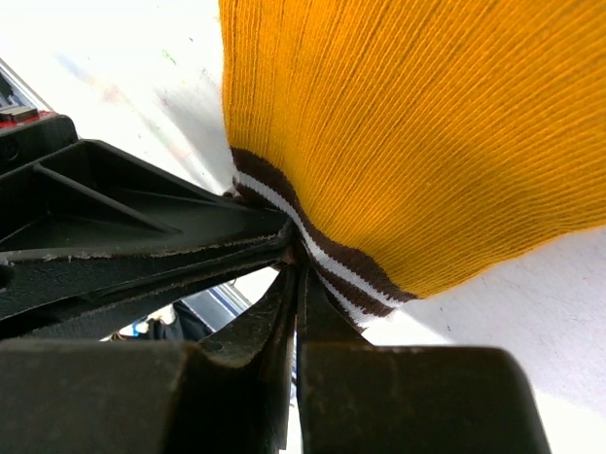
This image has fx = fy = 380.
Input: the point at (455,370) or the point at (5,311) nearer to camera
Output: The point at (455,370)
Input: Along the viewing direction, how far away is the point at (52,119) (cm)?
Output: 12.8 cm
Input: distance from camera to the point at (581,427) (cm)?
Output: 11.1 cm
